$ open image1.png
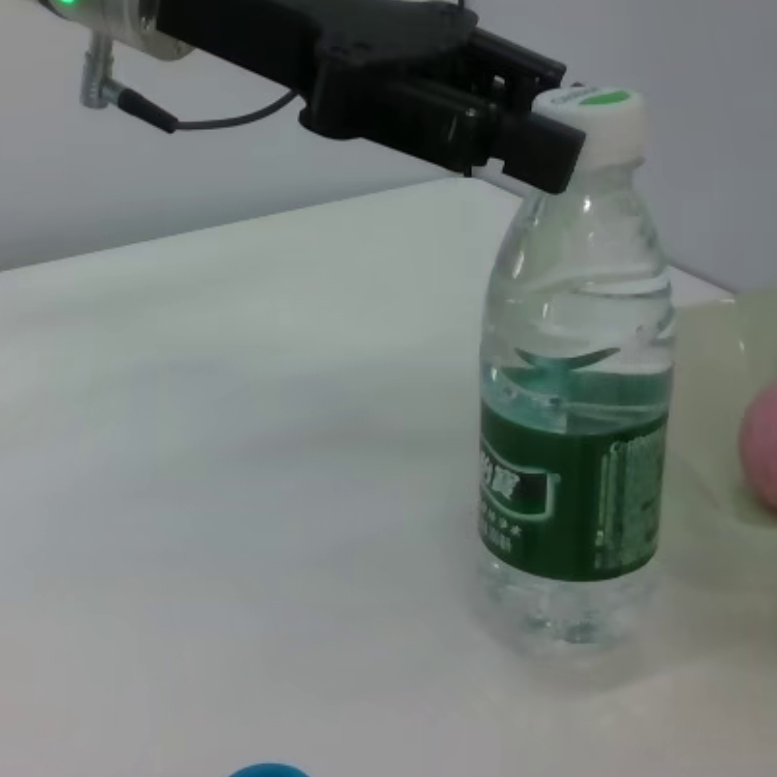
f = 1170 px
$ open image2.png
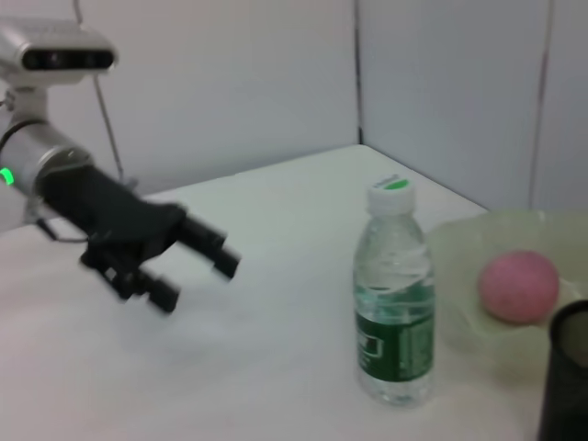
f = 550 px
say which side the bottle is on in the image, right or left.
right

